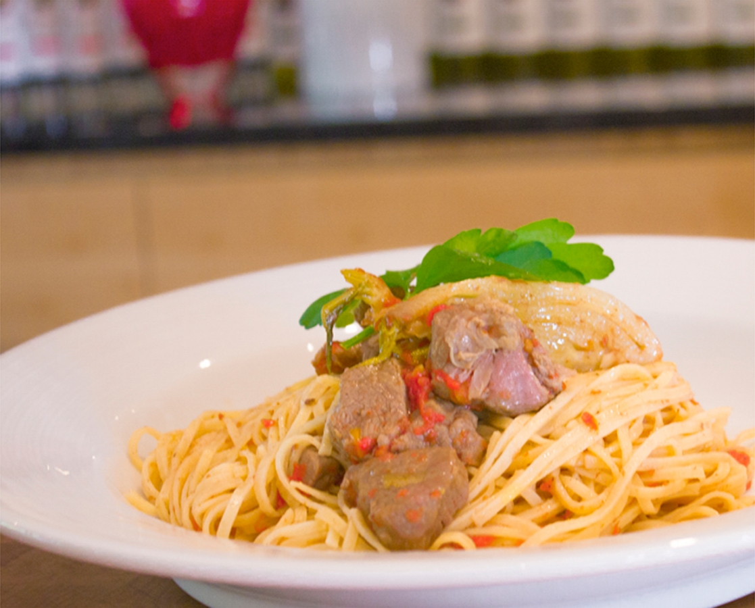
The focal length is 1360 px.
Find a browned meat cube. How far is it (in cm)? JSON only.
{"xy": [490, 358], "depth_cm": 33.2}
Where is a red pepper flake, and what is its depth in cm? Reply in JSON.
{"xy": [418, 386], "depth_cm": 34.0}
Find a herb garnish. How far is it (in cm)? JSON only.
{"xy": [491, 259], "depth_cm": 34.9}
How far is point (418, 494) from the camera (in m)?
0.306
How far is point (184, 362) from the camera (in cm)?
42.6
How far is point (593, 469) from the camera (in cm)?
34.7
